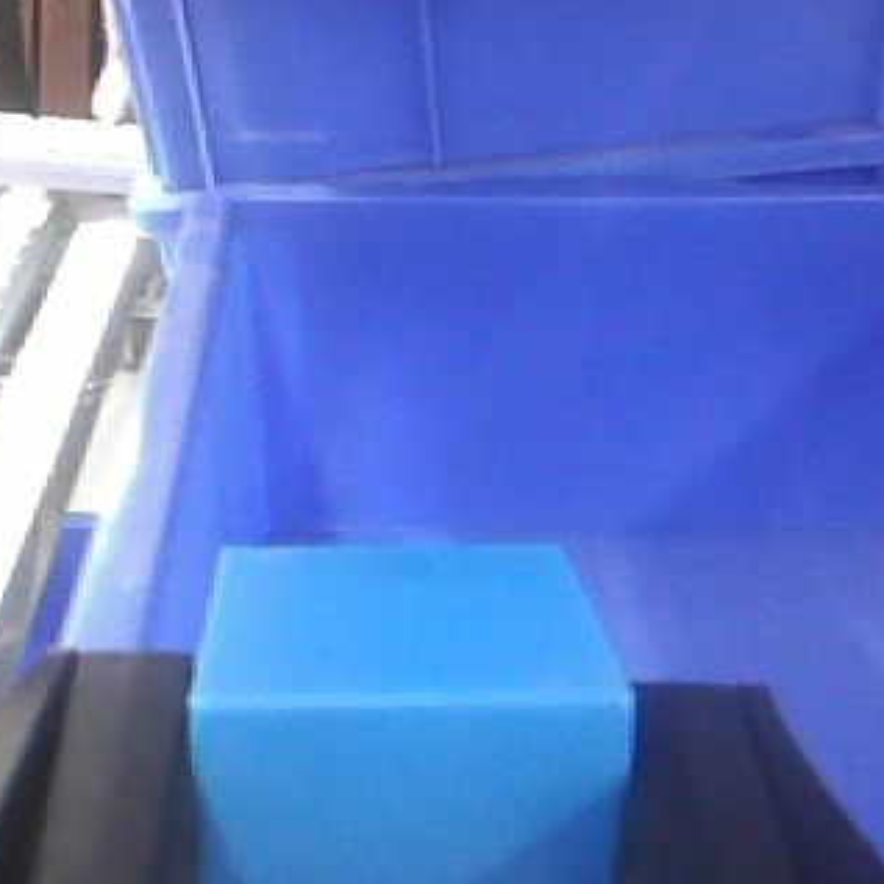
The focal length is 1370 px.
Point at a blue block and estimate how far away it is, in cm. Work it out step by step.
Location: (404, 810)
Endpoints: (205, 810), (619, 805)
Size in the image = sqrt((619 - 205)^2 + (810 - 805)^2) = 414 px
True size: about 3.2 cm
Depth = focal length * true size / size in the image = 1370 * 3.2 / 414 = 10.6 cm
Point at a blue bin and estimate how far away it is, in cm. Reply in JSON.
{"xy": [849, 418], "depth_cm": 61.9}
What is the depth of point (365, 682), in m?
0.11
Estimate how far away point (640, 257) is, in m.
0.58
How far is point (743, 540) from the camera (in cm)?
64.4
